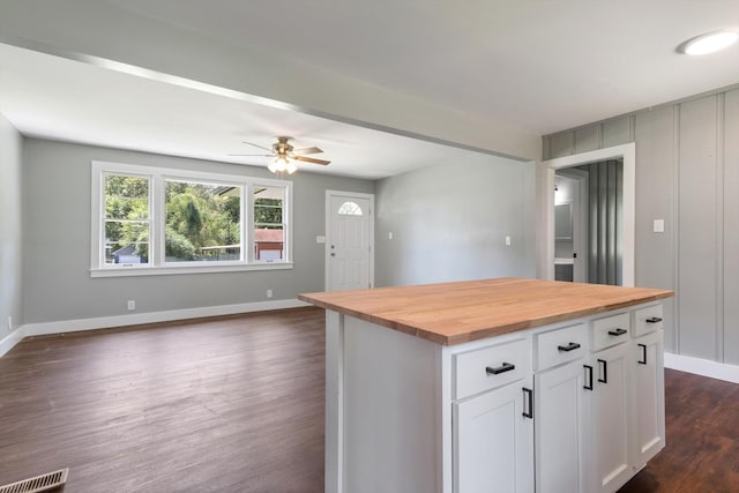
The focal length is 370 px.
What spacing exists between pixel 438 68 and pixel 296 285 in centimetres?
457

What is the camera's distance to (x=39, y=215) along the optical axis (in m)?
4.39

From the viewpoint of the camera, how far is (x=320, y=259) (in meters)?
6.61

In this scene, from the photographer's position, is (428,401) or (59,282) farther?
(59,282)

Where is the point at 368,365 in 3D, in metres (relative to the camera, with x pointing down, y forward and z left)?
(0.42, 1.30, 0.00)

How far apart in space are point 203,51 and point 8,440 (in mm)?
2502

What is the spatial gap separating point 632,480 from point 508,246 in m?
3.35

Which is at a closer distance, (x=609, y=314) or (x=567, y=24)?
(x=609, y=314)

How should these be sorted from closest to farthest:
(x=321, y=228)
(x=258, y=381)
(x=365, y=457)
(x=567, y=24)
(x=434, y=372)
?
(x=434, y=372) < (x=365, y=457) < (x=567, y=24) < (x=258, y=381) < (x=321, y=228)

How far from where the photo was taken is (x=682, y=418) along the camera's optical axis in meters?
2.31

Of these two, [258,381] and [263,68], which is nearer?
[263,68]

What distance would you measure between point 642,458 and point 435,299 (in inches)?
47.7

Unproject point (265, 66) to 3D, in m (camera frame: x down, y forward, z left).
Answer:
(-1.18, 2.40, 0.69)

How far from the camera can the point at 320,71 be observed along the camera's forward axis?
2617 mm

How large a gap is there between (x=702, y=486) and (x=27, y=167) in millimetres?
6481

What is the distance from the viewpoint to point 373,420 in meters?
1.27

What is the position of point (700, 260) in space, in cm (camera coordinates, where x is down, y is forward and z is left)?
(12, 307, -278)

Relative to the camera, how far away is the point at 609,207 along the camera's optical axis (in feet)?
17.1

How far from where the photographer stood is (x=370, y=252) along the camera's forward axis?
7195mm

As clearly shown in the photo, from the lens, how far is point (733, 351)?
9.55ft

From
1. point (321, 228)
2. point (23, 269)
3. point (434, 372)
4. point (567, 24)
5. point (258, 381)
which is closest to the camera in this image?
point (434, 372)

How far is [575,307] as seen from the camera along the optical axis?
4.51 ft

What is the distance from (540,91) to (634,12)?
104cm
